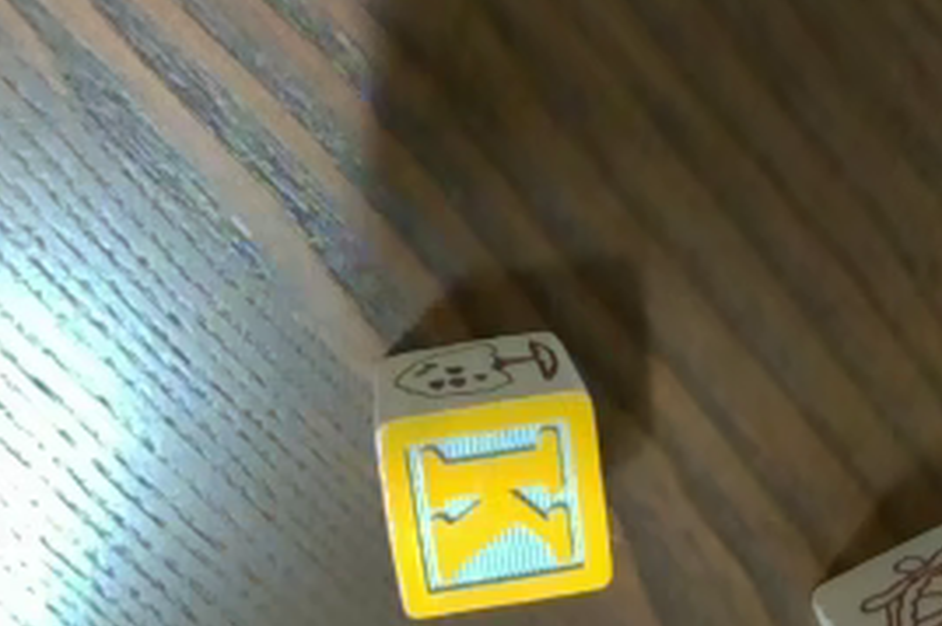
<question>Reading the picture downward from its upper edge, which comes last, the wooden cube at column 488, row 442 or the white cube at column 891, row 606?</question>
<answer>the white cube</answer>
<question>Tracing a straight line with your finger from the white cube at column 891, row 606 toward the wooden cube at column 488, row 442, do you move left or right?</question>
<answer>left</answer>
